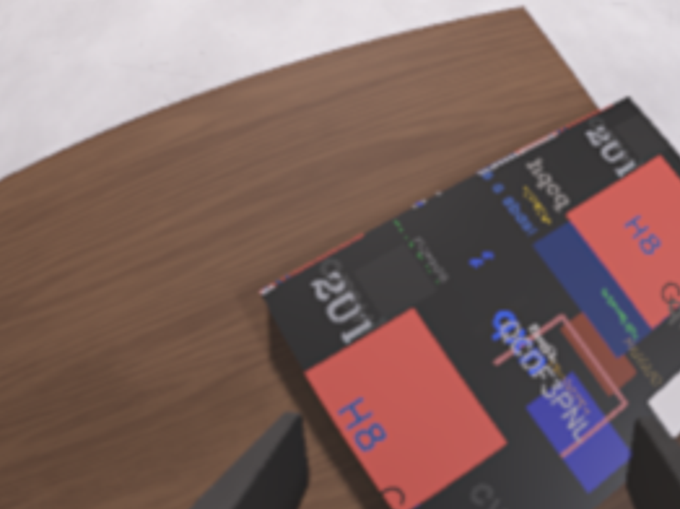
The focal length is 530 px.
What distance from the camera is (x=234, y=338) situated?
0.195 metres

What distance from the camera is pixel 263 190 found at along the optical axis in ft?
0.714

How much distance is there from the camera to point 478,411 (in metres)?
0.165

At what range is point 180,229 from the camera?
0.213 m

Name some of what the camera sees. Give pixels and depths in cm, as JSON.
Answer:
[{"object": "book", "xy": [528, 336], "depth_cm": 17.4}]

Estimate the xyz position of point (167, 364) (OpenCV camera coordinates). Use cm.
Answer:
(-6.6, 4.1, 19.3)

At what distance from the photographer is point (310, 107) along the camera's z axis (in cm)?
23.3

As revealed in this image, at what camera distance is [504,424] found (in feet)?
0.535

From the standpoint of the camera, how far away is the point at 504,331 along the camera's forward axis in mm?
175

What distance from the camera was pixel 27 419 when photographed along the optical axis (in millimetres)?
187
